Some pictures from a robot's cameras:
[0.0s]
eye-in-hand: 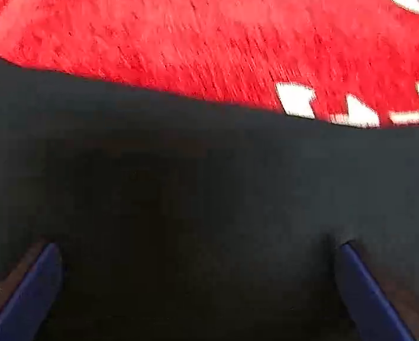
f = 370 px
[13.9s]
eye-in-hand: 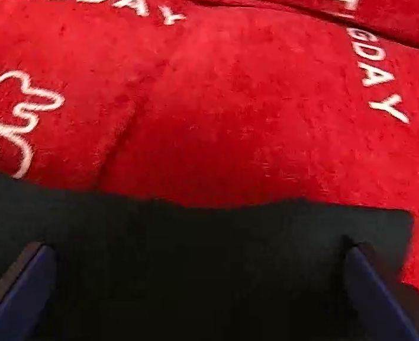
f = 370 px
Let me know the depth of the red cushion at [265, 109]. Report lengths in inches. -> approx. 9.9 inches
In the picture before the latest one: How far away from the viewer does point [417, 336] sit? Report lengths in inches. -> approx. 2.6 inches
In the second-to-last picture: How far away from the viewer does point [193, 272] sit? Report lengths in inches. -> approx. 4.7 inches
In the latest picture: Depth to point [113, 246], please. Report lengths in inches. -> approx. 4.9 inches
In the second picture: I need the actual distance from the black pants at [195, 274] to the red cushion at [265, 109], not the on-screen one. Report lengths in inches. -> approx. 6.3 inches
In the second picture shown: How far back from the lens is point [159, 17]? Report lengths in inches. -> approx. 12.9 inches
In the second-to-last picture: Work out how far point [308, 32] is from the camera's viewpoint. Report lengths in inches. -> approx. 9.5 inches
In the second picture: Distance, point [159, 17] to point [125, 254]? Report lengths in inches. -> approx. 10.6 inches
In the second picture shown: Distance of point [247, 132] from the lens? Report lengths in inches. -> approx. 9.4 inches
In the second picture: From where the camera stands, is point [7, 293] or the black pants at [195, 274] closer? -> point [7, 293]
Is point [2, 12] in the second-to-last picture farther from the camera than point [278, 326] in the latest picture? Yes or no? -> yes
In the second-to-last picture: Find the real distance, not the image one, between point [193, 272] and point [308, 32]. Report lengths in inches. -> approx. 7.6 inches
